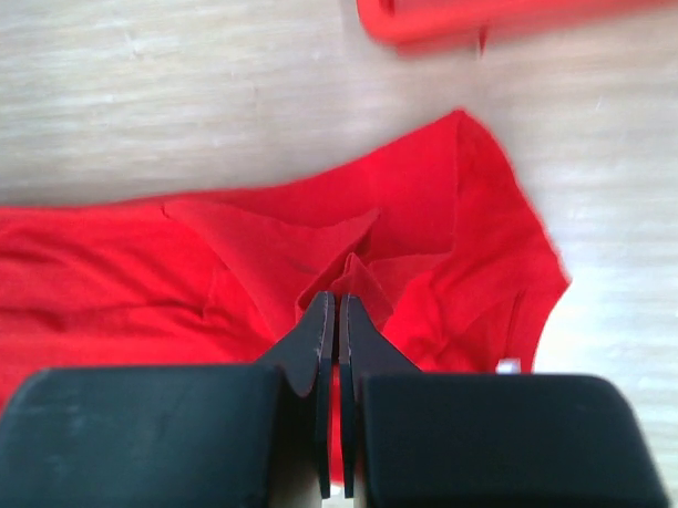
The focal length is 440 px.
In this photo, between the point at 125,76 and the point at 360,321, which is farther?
the point at 125,76

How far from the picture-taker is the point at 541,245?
11.45 inches

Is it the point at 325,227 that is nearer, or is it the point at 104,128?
the point at 325,227

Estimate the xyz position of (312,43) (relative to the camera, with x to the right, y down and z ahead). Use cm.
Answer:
(-2.0, -16.2, 33.2)

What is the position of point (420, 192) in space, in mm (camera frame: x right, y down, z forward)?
(58, -44, 307)

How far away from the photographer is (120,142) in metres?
0.370

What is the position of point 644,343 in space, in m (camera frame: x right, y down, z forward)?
(0.209, 0.062, 0.291)

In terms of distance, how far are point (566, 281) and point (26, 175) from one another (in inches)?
17.94

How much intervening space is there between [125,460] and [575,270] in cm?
32.3

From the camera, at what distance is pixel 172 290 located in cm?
36.2

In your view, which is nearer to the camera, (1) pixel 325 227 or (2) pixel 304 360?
(2) pixel 304 360

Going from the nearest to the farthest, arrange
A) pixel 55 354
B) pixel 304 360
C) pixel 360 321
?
pixel 304 360 → pixel 360 321 → pixel 55 354

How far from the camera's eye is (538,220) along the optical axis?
29.3 centimetres

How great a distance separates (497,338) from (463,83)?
0.182m

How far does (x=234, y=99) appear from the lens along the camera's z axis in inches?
13.67

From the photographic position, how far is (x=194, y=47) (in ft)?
1.158

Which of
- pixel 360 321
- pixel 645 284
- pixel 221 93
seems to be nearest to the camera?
pixel 360 321

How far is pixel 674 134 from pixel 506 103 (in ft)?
0.362

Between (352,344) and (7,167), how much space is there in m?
0.438

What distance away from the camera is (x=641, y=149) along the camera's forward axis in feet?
0.943

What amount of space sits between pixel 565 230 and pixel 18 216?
0.454 metres

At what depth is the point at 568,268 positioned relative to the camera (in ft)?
0.982

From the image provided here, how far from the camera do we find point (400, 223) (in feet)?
1.019
